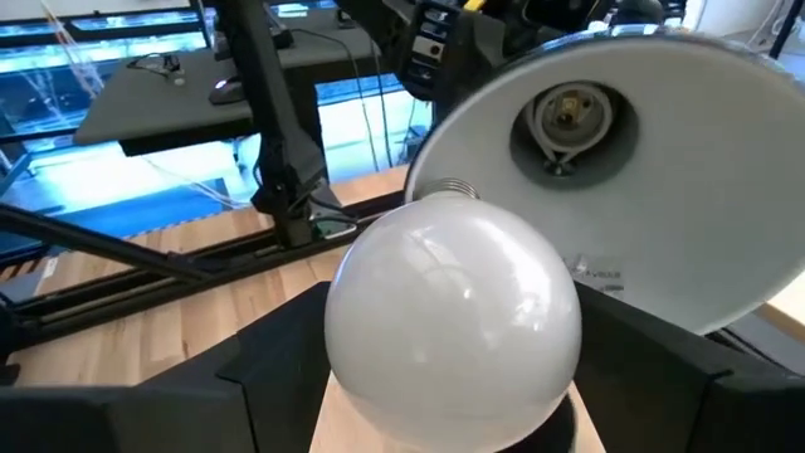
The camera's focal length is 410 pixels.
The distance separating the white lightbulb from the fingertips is 3 cm.
